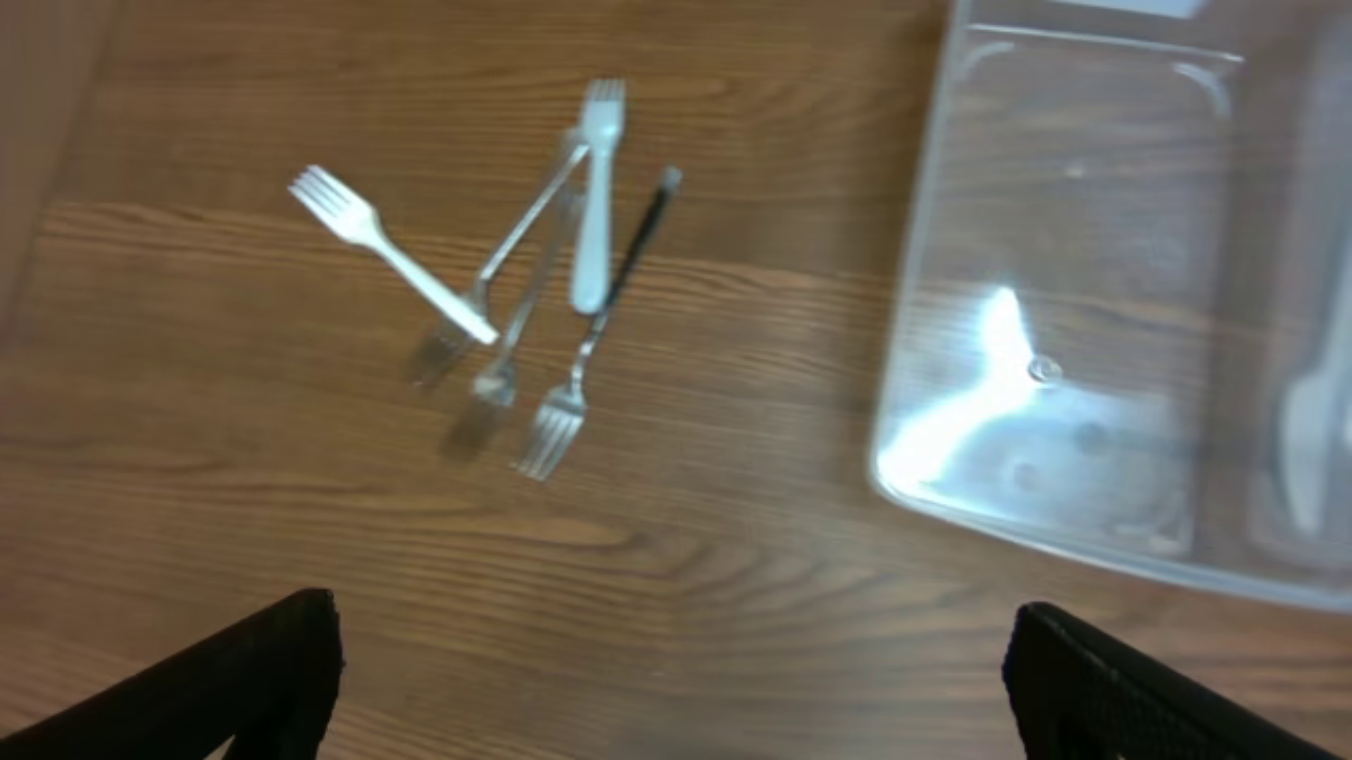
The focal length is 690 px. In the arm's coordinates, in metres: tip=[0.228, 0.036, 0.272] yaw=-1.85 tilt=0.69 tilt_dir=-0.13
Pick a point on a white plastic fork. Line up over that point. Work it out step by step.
White plastic fork: pixel (334, 203)
Spot straight below the gripper: (739, 561)
Error right in the image ≈ -0.262 m
Error up in the image ≈ 0.224 m
Image right, in the arm's axes = (cos(yaw), sin(yaw)) = (cos(-1.85), sin(-1.85)) = (-0.276, -0.961)
Image up, in the arm's axes = (-sin(yaw), cos(yaw)) = (0.961, -0.276)
Move = error right × image right + error up × image up = -0.262 × (-0.276, -0.961) + 0.224 × (0.961, -0.276) = (0.288, 0.190) m
Target = tip + move = (0.228, 0.036) + (0.288, 0.190) = (0.516, 0.226) m
Distance to move = √(0.288² + 0.190²) = 0.345 m
Lined up to begin with (within 0.02 m)? 0.345 ≥ 0.02, so no
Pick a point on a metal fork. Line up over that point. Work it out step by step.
Metal fork: pixel (560, 414)
Spot straight below the gripper: (739, 561)
Error right in the image ≈ -0.103 m
Error up in the image ≈ 0.082 m
Image right, in the arm's axes = (cos(yaw), sin(yaw)) = (cos(-1.85), sin(-1.85)) = (-0.276, -0.961)
Image up, in the arm's axes = (-sin(yaw), cos(yaw)) = (0.961, -0.276)
Move = error right × image right + error up × image up = -0.103 × (-0.276, -0.961) + 0.082 × (0.961, -0.276) = (0.107, 0.076) m
Target = tip + move = (0.228, 0.036) + (0.107, 0.076) = (0.335, 0.112) m
Distance to move = √(0.107² + 0.076²) = 0.131 m
Lined up to begin with (within 0.02 m)? 0.131 ≥ 0.02, so no
